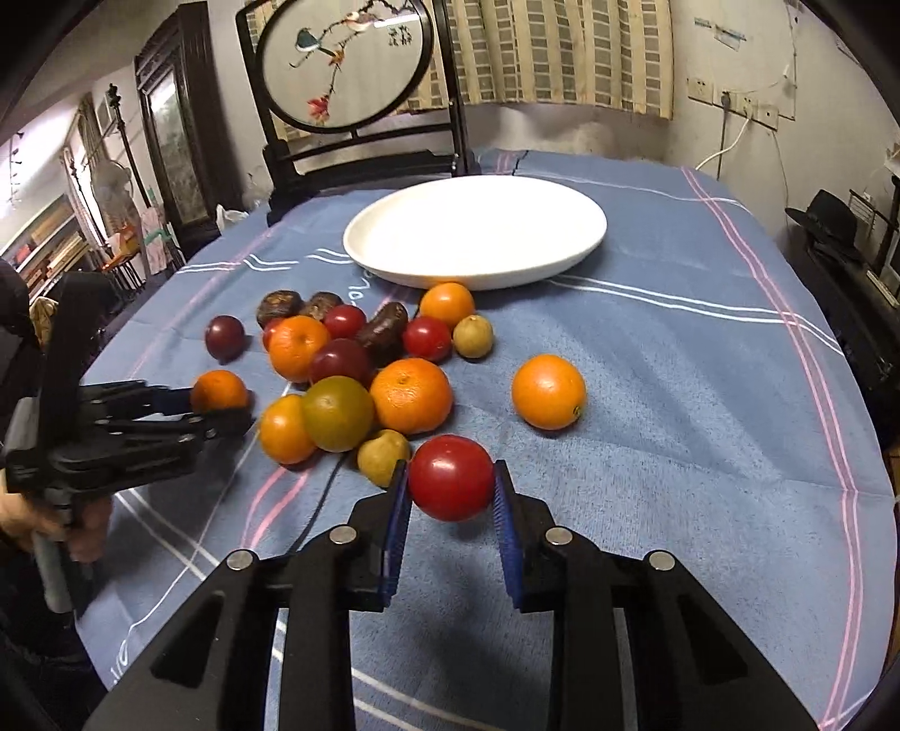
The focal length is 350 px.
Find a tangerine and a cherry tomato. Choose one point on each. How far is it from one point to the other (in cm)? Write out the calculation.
Tangerine: pixel (410, 394), depth ≈ 17.0 cm
Cherry tomato: pixel (451, 470), depth ≈ 10.6 cm
Difference across the image ≈ 3.0 cm
Depth difference = 17.0 - 10.6 = 6.4 cm
Total distance = √(difference across the image² + depth difference²) = √(3.0² + 6.4²) = 7.1 cm
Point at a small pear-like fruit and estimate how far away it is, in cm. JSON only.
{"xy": [376, 457], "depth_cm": 15.8}
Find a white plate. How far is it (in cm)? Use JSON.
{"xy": [479, 232], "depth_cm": 33.6}
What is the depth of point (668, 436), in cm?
16.1
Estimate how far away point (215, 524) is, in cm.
15.8
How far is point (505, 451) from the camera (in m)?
0.174
